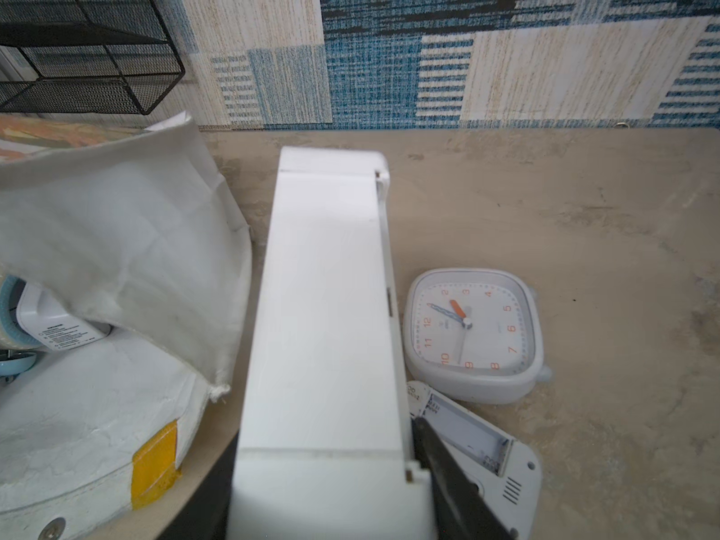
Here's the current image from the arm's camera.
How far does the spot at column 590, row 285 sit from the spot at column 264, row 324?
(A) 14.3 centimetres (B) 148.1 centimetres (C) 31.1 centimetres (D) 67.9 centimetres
(C) 31.1 centimetres
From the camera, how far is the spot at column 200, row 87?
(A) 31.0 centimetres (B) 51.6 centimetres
(B) 51.6 centimetres
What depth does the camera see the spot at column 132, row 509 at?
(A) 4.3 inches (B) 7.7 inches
(B) 7.7 inches
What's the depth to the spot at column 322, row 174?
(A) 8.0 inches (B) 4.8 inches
(B) 4.8 inches
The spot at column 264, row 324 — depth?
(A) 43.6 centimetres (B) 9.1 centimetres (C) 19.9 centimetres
(B) 9.1 centimetres
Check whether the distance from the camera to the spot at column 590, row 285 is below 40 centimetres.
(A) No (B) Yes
(B) Yes
